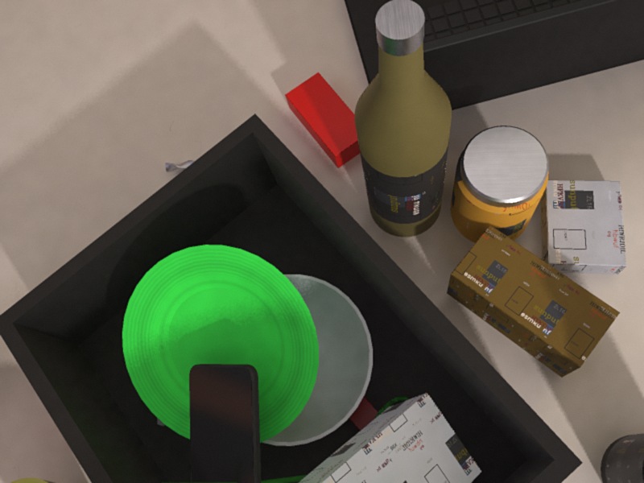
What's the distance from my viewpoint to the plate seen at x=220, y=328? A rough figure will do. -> Approximately 22 in
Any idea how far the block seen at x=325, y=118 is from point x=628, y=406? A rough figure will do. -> Approximately 16 in
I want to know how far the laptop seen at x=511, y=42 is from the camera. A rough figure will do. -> Approximately 21 in
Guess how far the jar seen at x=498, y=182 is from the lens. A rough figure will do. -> Approximately 21 in
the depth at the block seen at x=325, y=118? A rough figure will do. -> Approximately 27 in
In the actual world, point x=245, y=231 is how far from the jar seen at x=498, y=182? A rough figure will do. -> Approximately 11 in
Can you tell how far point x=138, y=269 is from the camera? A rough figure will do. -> Approximately 25 in
